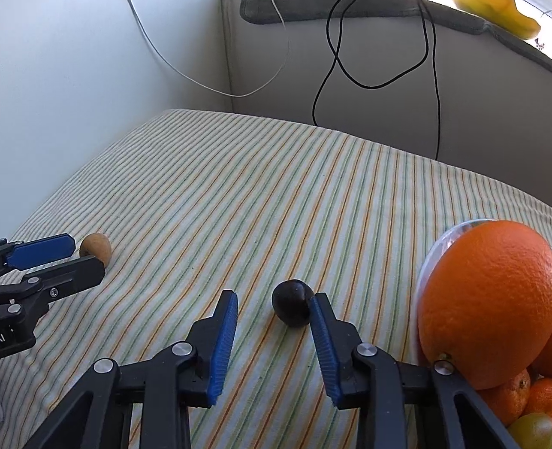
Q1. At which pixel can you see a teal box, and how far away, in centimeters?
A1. no teal box in view

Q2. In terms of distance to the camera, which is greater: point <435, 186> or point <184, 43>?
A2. point <184, 43>

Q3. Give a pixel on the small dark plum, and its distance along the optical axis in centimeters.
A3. <291, 308>, 12.7 centimeters

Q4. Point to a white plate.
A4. <428, 258>

